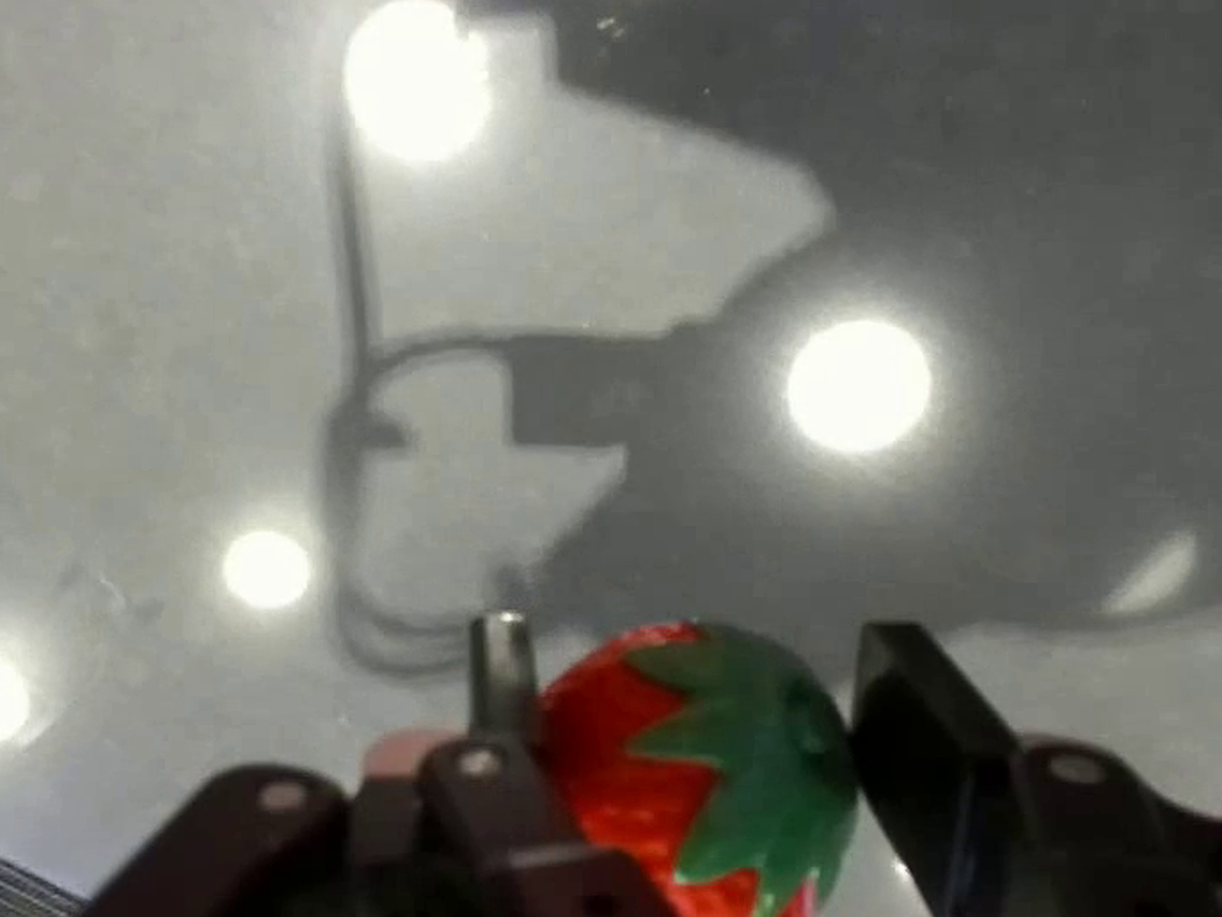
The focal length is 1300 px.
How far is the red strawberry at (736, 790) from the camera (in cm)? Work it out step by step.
Actual span ≈ 4.1 cm
Edges: (594, 651), (833, 884)
Span in the image = √((833 - 594)² + (884 - 651)²) = 334 px
Depth = focal length × actual span / span in the image = 1300 × 4.1 / 334 = 16.0 cm
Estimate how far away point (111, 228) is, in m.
0.35
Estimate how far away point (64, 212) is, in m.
0.35
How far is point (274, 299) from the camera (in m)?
0.35
